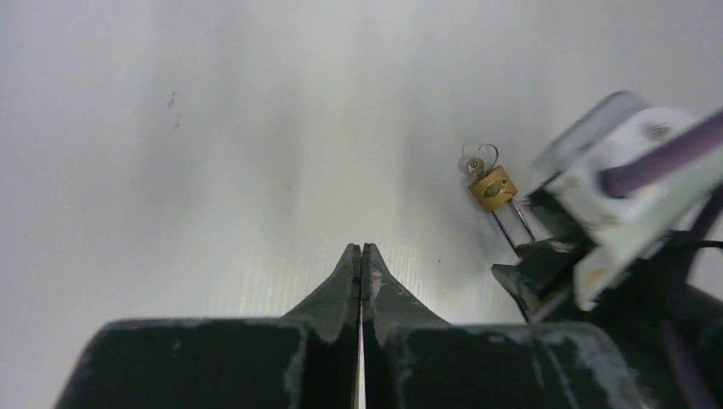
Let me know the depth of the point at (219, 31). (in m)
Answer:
0.267
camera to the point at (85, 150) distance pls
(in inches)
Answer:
9.9
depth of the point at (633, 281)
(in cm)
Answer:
15.8
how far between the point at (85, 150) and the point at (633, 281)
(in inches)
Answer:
13.1
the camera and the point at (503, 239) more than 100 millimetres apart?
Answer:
Yes
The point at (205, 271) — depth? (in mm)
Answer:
264
